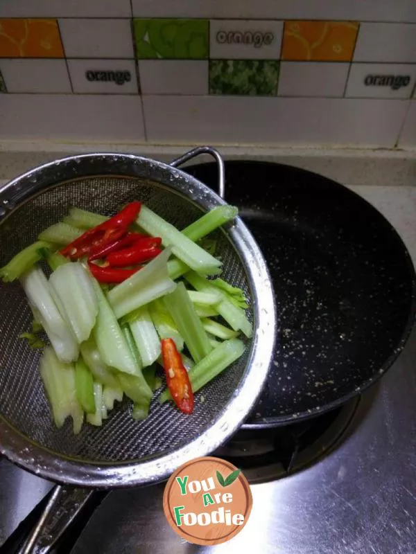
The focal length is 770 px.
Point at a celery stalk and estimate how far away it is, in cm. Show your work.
Position in the image: (49, 314)
Edge pixels: (28, 271), (72, 361)
Apparent size = sqrt((72 - 28)^2 + (361 - 271)^2) = 100 px
True size: about 6.0 cm
Distance from the camera = focal length * true size / apparent size = 770 * 6.0 / 100 = 46.2 cm
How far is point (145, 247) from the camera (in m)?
0.470
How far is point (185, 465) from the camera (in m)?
0.421
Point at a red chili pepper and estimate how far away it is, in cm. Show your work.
Position in the image: (103, 233)
Edge pixels: (66, 255), (141, 207)
Apparent size = sqrt((141 - 66)^2 + (255 - 207)^2) = 89 px
True size: about 5.6 cm
Distance from the camera = focal length * true size / apparent size = 770 * 5.6 / 89 = 48.4 cm
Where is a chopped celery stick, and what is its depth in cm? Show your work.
Position in the image: (111, 337)
Edge pixels: (91, 278), (125, 372)
Apparent size = sqrt((125 - 91)^2 + (372 - 278)^2) = 100 px
True size: about 5.9 cm
Distance from the camera = focal length * true size / apparent size = 770 * 5.9 / 100 = 45.4 cm
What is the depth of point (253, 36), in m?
0.544
